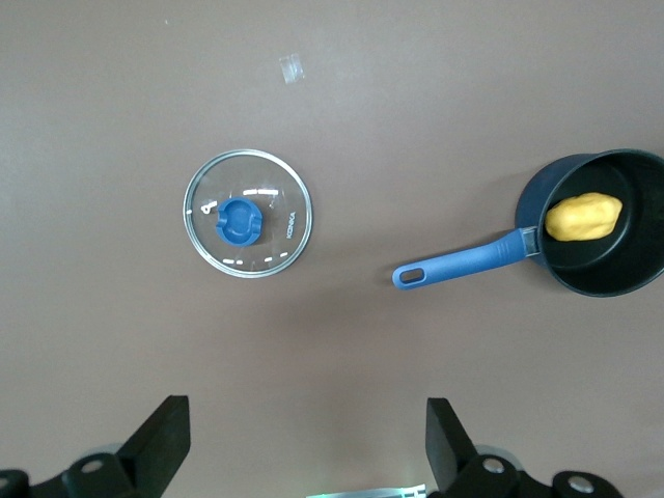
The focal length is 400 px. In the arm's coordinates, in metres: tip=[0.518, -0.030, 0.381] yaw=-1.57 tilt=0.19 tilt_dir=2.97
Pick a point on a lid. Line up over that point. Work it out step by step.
Lid: at (278, 213)
Spot straight below the gripper: (336, 220)
Error right in the picture ≈ -0.078 m
Error up in the picture ≈ 0.011 m
Picture right, in the arm's axes = (cos(yaw), sin(yaw)) = (cos(-1.57), sin(-1.57)) = (0.001, -1.000)
Picture up, in the arm's axes = (-sin(yaw), cos(yaw)) = (1.000, 0.001)
Move = error right × picture right + error up × picture up = -0.078 × (0.001, -1.000) + 0.011 × (1.000, 0.001) = (0.011, 0.078) m
Target = tip + move = (0.518, -0.030) + (0.011, 0.078) = (0.529, 0.048) m
Length of the move = √(0.011² + 0.078²) = 0.079 m
Lined up already (within 0.02 m)? 0.079 ≥ 0.02, so no
